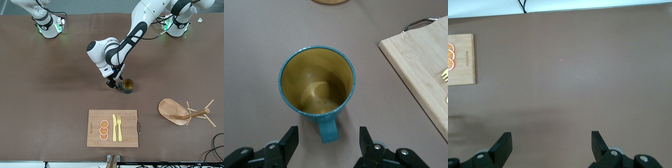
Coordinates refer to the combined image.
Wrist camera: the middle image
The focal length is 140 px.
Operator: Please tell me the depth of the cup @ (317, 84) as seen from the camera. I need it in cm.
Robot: It's about 23.4 centimetres away.
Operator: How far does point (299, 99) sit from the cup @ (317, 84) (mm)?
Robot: Estimated: 39 millimetres.
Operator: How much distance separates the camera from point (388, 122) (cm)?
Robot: The depth is 22.6 centimetres.
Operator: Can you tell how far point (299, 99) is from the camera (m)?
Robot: Approximately 0.219 metres.
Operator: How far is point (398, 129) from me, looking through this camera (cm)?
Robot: About 22.3 centimetres.
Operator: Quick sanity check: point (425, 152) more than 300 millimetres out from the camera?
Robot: No.
